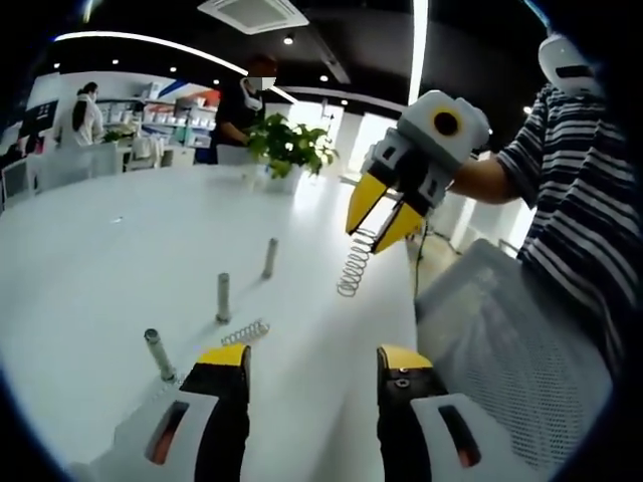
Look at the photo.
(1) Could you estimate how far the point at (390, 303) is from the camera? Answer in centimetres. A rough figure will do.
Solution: 32 centimetres
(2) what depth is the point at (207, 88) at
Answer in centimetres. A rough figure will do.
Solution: 329 centimetres
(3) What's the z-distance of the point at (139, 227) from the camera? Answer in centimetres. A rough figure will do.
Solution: 31 centimetres
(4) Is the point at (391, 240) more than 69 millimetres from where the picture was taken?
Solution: yes
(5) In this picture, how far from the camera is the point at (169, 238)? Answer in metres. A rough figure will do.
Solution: 0.31 metres
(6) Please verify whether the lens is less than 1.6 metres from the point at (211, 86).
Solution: no
